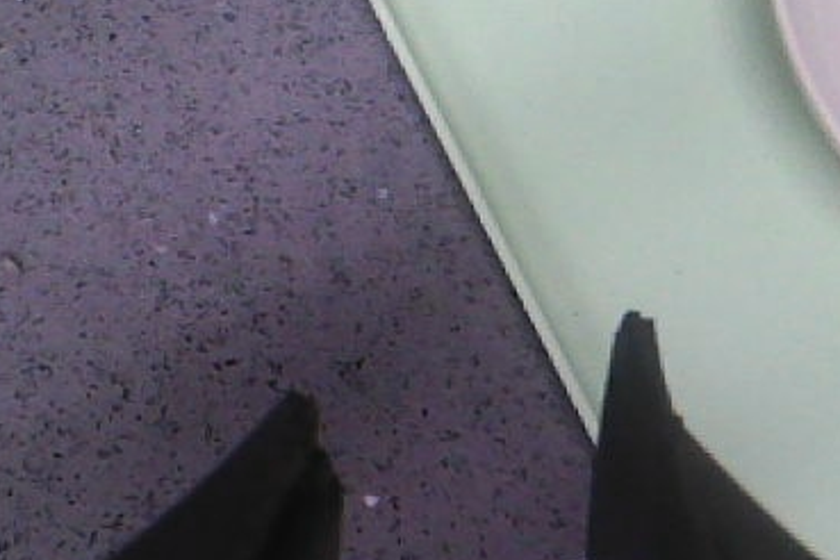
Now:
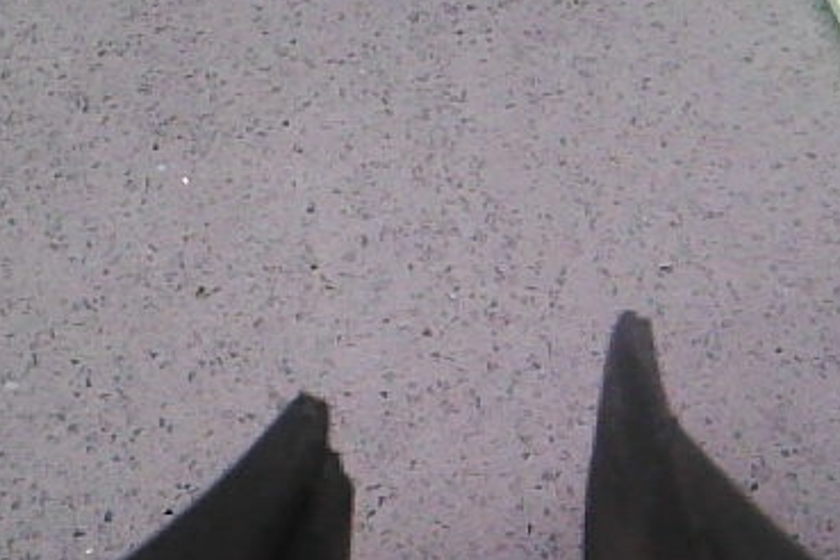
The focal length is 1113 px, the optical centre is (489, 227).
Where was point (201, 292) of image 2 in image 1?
out of view
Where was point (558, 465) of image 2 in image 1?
out of view
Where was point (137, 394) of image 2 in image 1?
out of view
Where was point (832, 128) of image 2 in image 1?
out of view
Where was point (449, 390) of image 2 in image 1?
out of view
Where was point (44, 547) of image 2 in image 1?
out of view
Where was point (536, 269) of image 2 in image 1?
out of view
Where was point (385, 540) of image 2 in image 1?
out of view
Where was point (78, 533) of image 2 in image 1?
out of view
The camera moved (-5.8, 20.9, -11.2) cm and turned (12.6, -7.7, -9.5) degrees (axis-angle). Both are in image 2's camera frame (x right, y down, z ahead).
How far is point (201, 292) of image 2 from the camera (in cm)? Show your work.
Match in image 1: out of view, so can't triangulate
Depth by eye ≈ 32.5 cm
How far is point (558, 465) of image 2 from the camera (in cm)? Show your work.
Match in image 1: out of view, so can't triangulate
Depth by eye ≈ 29.9 cm
